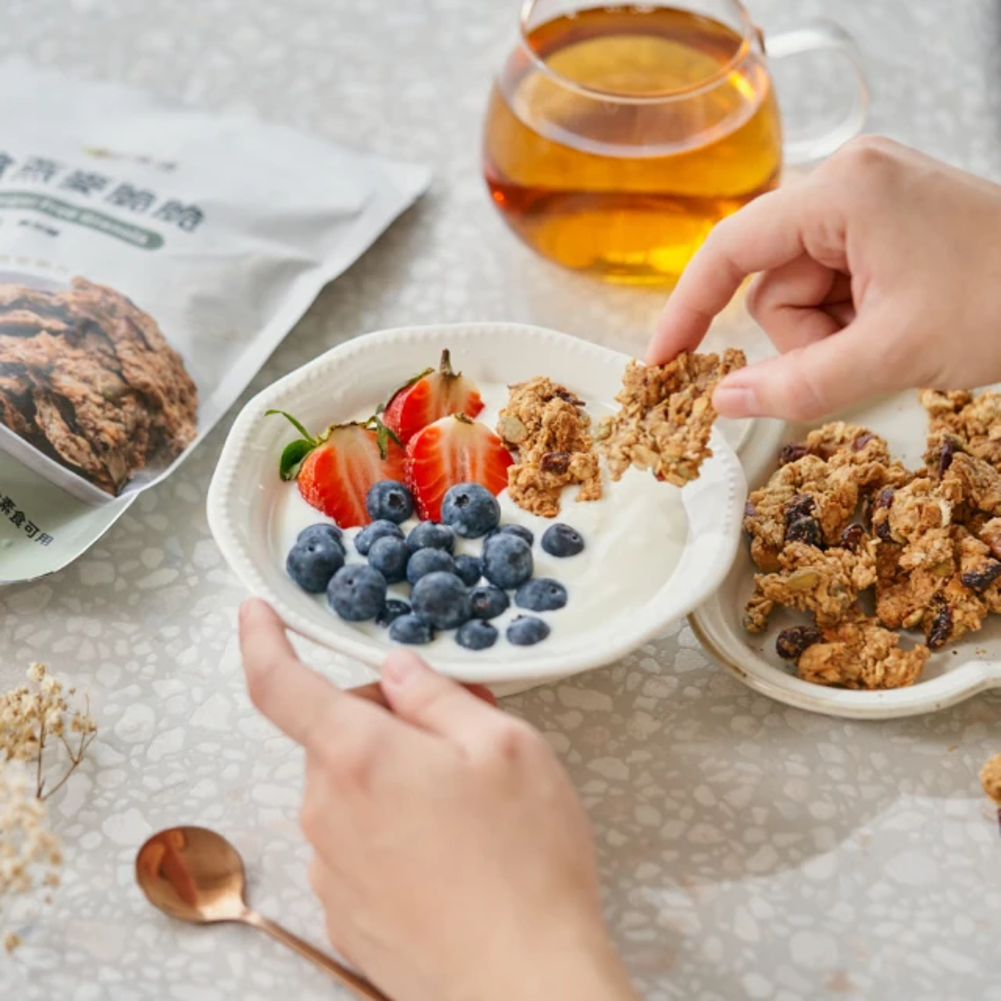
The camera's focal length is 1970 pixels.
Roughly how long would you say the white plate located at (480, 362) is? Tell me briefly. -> Approximately 162 millimeters.
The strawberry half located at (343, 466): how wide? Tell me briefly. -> Looks like 32 millimeters.
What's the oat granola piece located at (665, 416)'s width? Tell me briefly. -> Just about 35 millimeters.
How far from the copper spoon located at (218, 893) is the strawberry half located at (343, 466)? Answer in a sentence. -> My estimate is 134 millimeters.
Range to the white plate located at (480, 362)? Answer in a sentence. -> It's about 650 millimeters away.
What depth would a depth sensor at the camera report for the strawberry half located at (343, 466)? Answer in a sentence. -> The strawberry half located at (343, 466) sits about 607 millimeters away.
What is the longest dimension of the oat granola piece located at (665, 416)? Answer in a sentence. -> It's 53 millimeters long.
